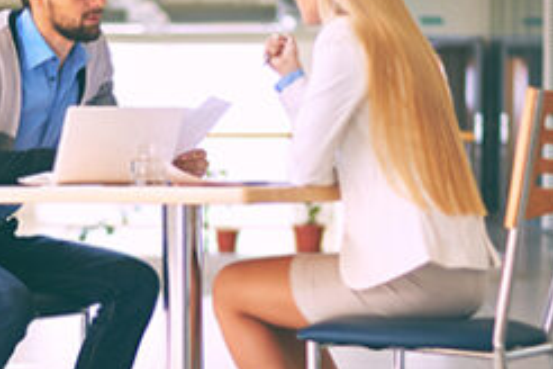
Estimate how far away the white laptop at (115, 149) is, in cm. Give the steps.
Opposite edges: (30, 175), (166, 175)
Real span ~ 25.4 cm
Span in the image = 166 - 30 = 136 px
Focal length ~ 1330 px
Depth = focal length * real span / span in the image = 1330 * 25.4 / 136 = 248.4 cm
